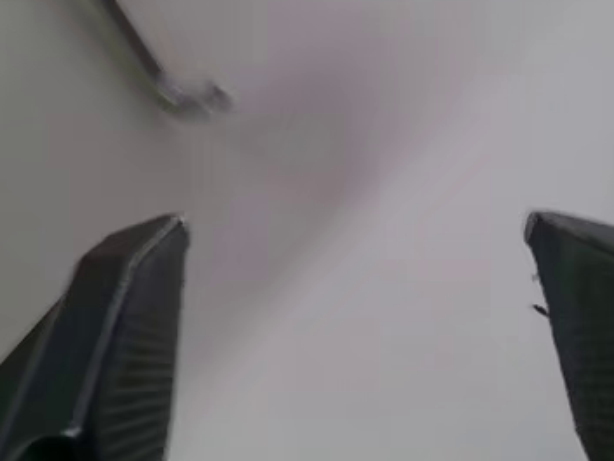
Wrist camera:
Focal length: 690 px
depth order the point at (333, 124) vs the point at (100, 322) - farther - The point at (333, 124)
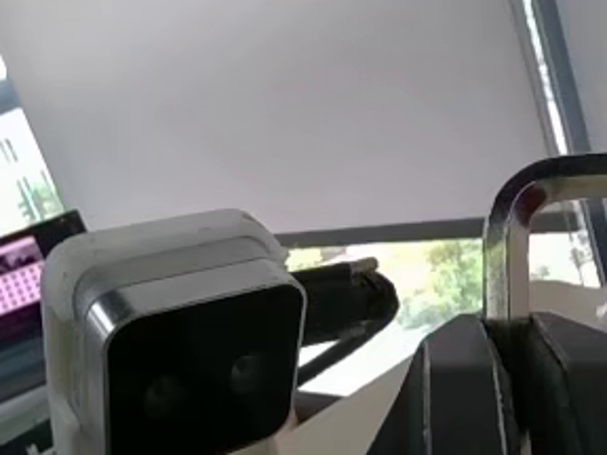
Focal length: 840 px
depth order the point at (544, 83) vs the loose hex key at (536, 192) - farther - The point at (544, 83)
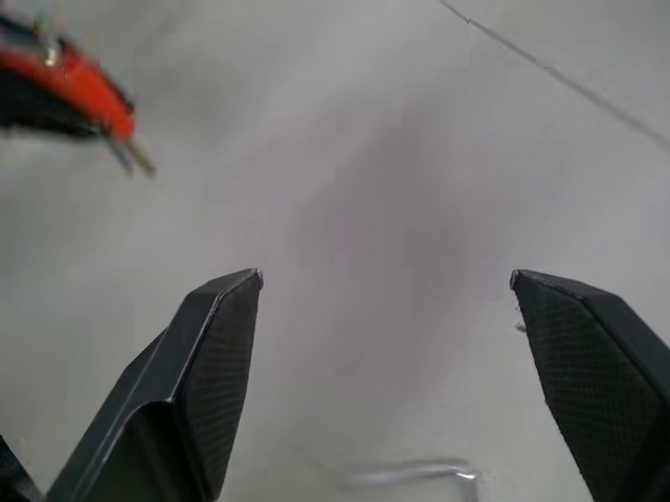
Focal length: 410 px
depth order the point at (601, 384) vs the key at (408, 475) - farther - The key at (408, 475)
